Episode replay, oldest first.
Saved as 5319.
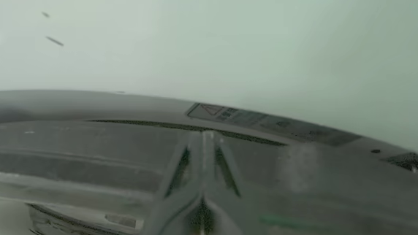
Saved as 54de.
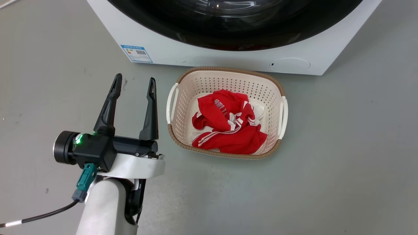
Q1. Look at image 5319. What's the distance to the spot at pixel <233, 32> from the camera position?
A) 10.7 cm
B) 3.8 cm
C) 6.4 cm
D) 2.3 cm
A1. A) 10.7 cm

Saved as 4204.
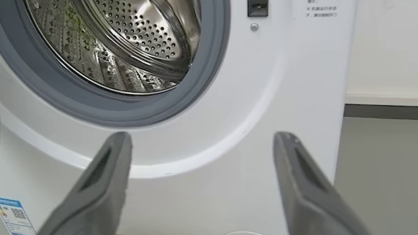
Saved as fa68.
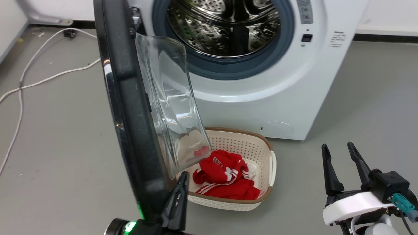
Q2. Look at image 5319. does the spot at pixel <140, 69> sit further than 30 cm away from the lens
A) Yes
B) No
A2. B) No

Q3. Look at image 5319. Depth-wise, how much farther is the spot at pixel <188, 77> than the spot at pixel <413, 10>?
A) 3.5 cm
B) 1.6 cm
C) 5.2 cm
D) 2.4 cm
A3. A) 3.5 cm

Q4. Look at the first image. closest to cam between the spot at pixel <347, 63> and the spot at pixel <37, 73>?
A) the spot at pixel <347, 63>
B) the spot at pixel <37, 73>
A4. A) the spot at pixel <347, 63>

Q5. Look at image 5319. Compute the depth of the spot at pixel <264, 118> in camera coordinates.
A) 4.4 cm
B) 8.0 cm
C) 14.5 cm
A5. C) 14.5 cm

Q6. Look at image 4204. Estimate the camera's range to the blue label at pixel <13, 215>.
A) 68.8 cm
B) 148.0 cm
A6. A) 68.8 cm

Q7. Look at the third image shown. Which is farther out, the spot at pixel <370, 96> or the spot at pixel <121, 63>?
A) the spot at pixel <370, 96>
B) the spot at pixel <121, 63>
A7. A) the spot at pixel <370, 96>

